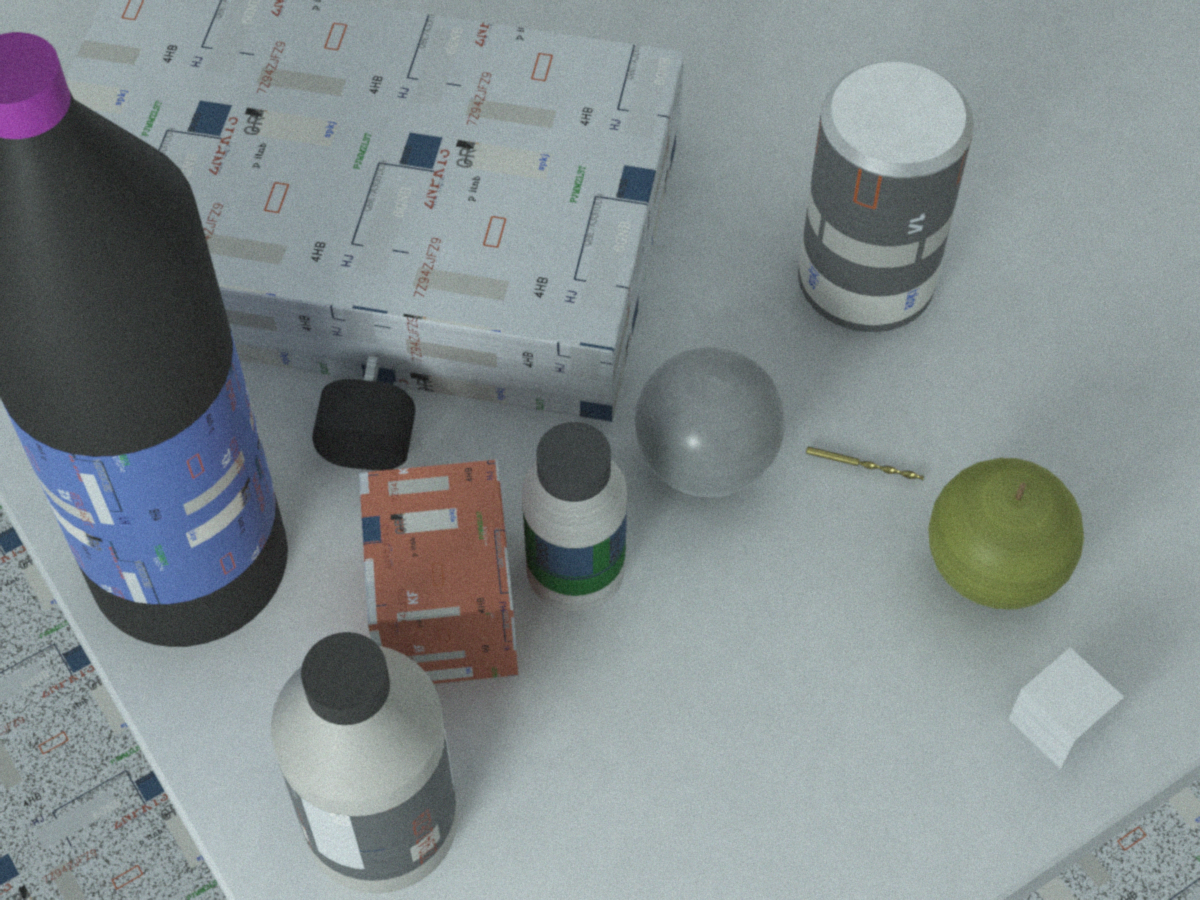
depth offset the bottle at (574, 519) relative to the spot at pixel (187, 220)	5.0 inches
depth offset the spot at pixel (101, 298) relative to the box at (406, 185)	-10.3 inches
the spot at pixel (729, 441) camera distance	32.8 inches
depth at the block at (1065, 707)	31.3 inches
